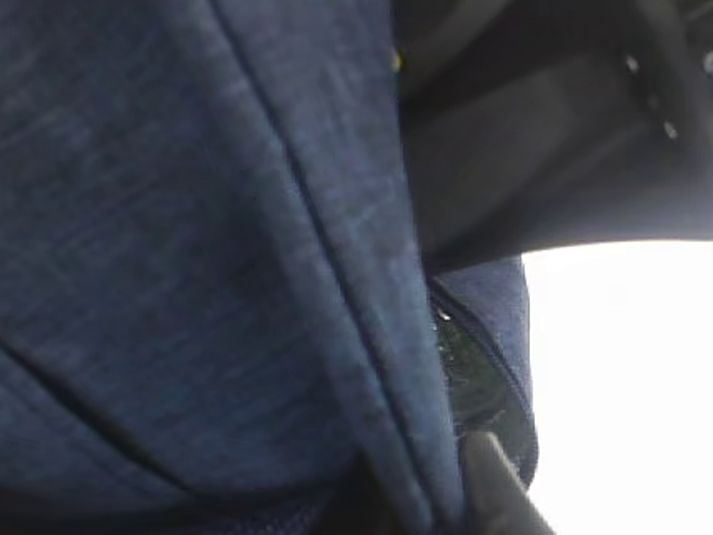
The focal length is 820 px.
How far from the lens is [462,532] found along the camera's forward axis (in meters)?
0.089

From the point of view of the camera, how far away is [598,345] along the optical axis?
333 mm

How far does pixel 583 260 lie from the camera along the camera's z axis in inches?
13.08

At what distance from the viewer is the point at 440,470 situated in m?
0.093

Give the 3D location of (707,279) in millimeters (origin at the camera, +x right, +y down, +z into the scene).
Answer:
(153, 5, 350)

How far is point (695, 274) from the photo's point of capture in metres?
0.348

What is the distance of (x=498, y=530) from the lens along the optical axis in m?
0.088

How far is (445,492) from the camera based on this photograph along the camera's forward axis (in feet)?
0.306

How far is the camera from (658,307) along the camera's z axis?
34.2 cm

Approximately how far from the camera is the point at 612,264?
0.336m
